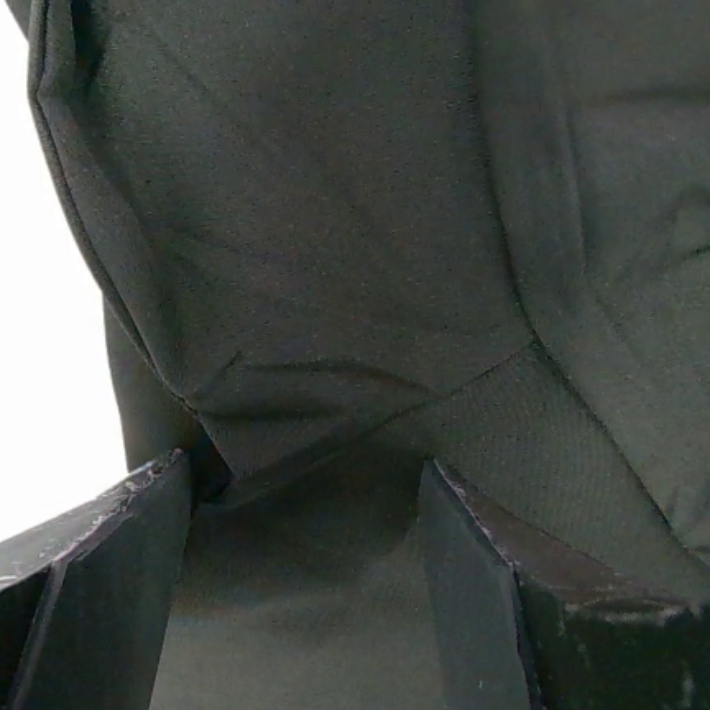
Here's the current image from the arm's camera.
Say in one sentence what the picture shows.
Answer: A close-up of dark fabric with stitched seams and folds, with the two worn jaws of a gripper at the bottom of the view.
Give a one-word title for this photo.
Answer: Fabric
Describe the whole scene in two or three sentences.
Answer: Dark, seamed fabric that looks like a garment fills most of the view, with creases and several stitched lines running across it. Two dark gripper fingers with scuffed edges reach in from the bottom left and bottom right. A plain, bright white background shows along the left side.
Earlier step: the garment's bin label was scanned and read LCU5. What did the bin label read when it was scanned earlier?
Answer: It read LCU5.
How far from the tips of my gripper is the black cloth at [296, 247]?
Answer: ~5.1cm.
